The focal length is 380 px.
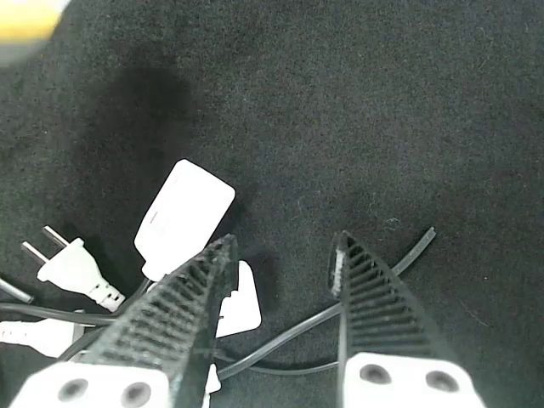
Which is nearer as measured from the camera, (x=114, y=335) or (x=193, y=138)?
(x=114, y=335)

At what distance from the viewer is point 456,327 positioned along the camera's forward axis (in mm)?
191

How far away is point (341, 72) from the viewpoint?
20.1cm

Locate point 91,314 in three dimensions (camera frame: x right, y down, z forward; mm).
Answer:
(-86, 57, 190)

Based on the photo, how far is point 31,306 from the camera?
193mm

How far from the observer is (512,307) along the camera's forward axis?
0.191 m

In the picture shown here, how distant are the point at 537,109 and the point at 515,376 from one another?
0.442 feet

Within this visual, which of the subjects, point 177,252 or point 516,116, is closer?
point 177,252

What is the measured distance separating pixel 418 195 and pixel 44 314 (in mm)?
194

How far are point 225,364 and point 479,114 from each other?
180 millimetres

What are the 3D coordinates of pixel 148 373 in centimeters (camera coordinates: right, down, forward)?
(-2.3, 3.4, 7.6)

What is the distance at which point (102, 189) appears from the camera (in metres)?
0.199

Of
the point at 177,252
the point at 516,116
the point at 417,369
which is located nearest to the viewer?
the point at 417,369

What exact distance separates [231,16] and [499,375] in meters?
0.226

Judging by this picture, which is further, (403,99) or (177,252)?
(403,99)

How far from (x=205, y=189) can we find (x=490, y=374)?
165 millimetres

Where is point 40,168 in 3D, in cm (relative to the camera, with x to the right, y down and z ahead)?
(-11.7, -1.5, 20.0)

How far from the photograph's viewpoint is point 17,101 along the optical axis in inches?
8.00

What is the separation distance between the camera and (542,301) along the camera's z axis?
7.54 inches

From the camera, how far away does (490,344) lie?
0.190 meters

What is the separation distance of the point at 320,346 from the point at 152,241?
0.097 m

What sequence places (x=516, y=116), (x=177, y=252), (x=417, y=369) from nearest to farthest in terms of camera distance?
1. (x=417, y=369)
2. (x=177, y=252)
3. (x=516, y=116)

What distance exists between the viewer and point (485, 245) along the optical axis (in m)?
0.194
